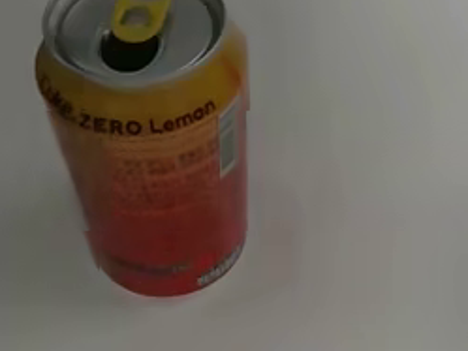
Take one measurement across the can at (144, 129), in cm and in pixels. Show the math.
True size ≈ 6.0 cm
Edges: (55, 129), (245, 129)
Size in the image = 245 − 55 = 190 px
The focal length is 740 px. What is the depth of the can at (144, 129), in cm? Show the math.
Distance from the camera = focal length × true size ÷ size in the image = 740 × 6.0 ÷ 190 = 23.4 cm
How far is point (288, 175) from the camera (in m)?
0.342
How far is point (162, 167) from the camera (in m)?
0.228
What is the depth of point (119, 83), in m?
0.208
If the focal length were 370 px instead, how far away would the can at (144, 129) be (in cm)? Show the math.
Distance from the camera = focal length × true size ÷ size in the image = 370 × 6.0 ÷ 190 = 11.7 cm
